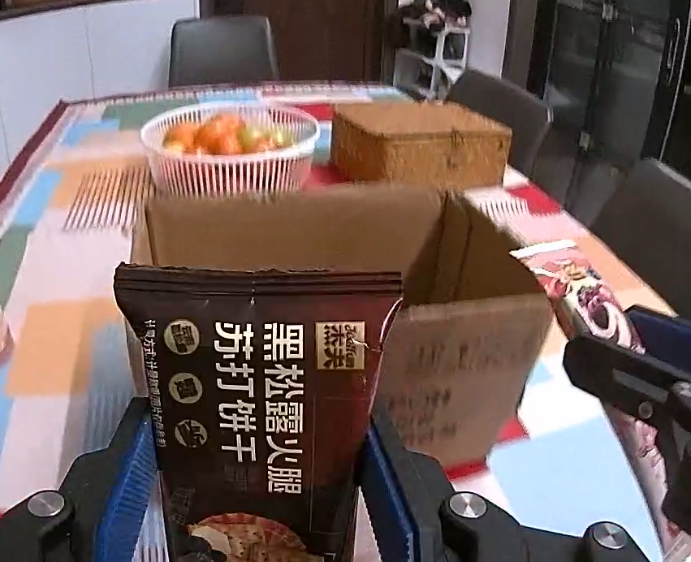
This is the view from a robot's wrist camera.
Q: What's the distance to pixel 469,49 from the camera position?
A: 2.174 metres.
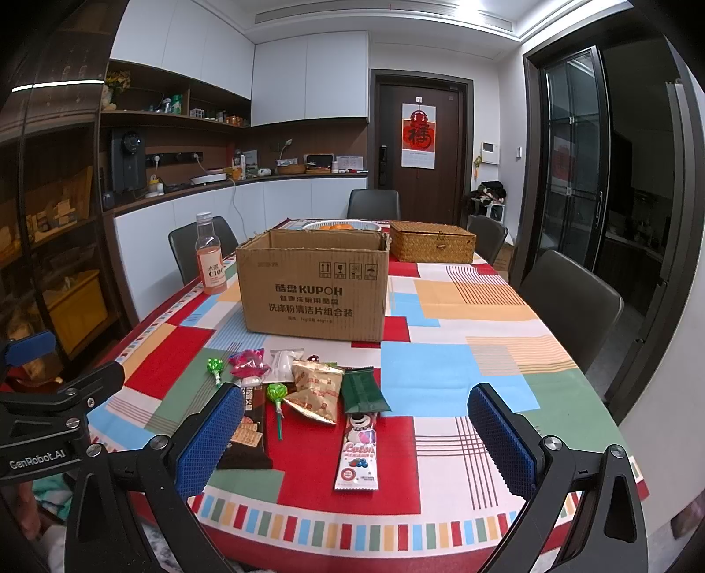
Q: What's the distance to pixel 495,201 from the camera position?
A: 2.041 metres.
